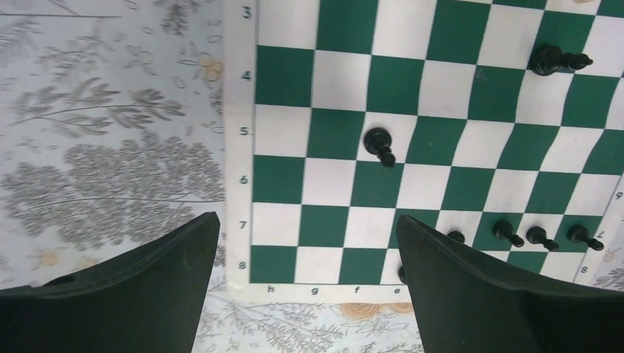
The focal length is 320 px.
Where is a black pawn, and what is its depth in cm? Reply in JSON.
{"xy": [379, 143], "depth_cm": 21.5}
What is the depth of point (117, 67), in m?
0.20
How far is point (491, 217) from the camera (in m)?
0.26
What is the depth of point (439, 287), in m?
0.10
